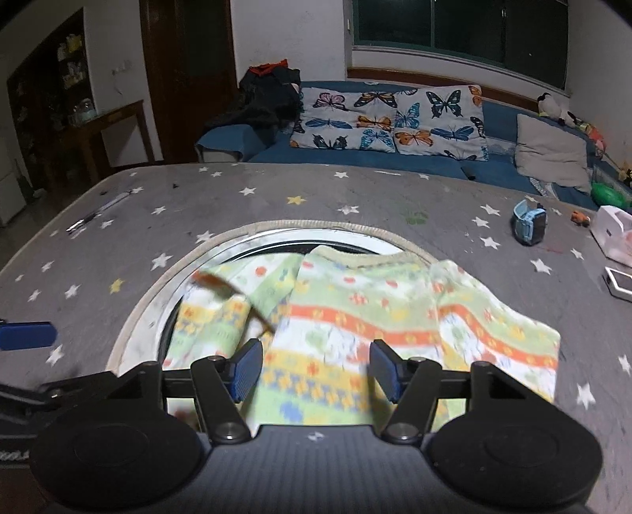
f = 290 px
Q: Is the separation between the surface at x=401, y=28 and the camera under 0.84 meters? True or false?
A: false
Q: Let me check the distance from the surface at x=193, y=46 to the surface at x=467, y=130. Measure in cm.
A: approximately 212.6 centimeters
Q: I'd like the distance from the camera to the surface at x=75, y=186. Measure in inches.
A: approximately 99.3 inches
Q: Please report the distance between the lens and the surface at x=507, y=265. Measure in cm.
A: approximately 27.2 centimeters
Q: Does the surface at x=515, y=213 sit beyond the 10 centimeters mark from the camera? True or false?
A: true
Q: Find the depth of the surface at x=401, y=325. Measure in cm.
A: approximately 19.4 centimeters
